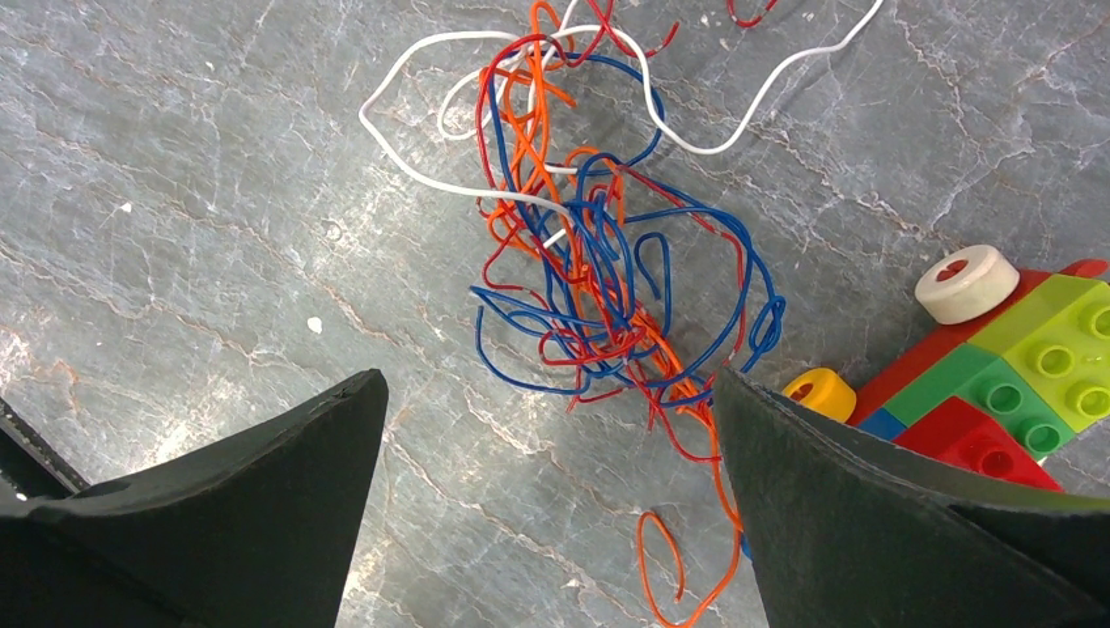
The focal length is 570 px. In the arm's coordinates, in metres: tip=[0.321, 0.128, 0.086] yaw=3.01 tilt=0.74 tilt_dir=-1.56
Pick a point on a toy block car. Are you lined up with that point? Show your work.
Toy block car: at (1008, 380)
Going straight down, the gripper lands at: (572, 331)
Error right in the picture ≈ 0.130 m
Error up in the picture ≈ -0.003 m
Picture right, in the arm's axes = (cos(yaw), sin(yaw)) = (cos(3.01), sin(3.01)) = (-0.991, 0.131)
Picture up, in the arm's axes = (-sin(yaw), cos(yaw)) = (-0.131, -0.991)
Move = error right · picture right + error up · picture up = 0.130 · (-0.991, 0.131) + (-0.003) · (-0.131, -0.991) = (-0.128, 0.020) m
Target = tip + move = (0.321, 0.128) + (-0.128, 0.020) = (0.193, 0.148) m
Length of the move = √((-0.128)² + 0.020²) = 0.130 m
Lined up (within 0.02 m)? 0.130 ≥ 0.02, so no
